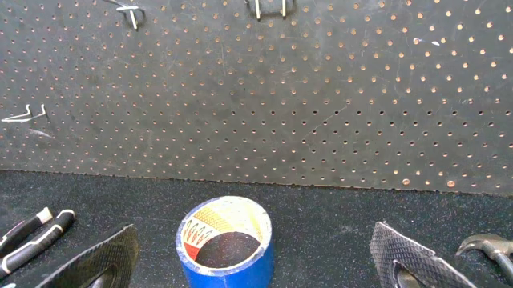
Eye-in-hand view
Moving the pegboard seen at (x=346, y=94) the least distance sideways to touch a side border, which border, left or right, would it touch?
Right.

To drag the pegboard seen at (x=346, y=94) toward the middle of the image, which side of it do you hold, right or left?
Left.

